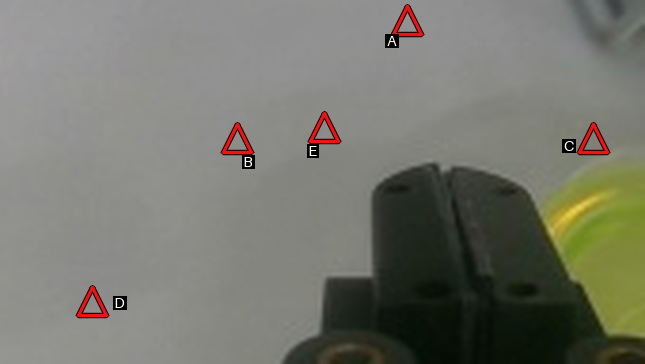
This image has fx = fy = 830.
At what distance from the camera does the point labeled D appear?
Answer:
5.9 inches
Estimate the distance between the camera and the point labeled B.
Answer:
6.5 inches
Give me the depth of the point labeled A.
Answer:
7.1 inches
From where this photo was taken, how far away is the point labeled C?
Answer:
6.9 inches
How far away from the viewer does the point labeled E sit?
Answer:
6.6 inches
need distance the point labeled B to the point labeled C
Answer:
3.0 inches
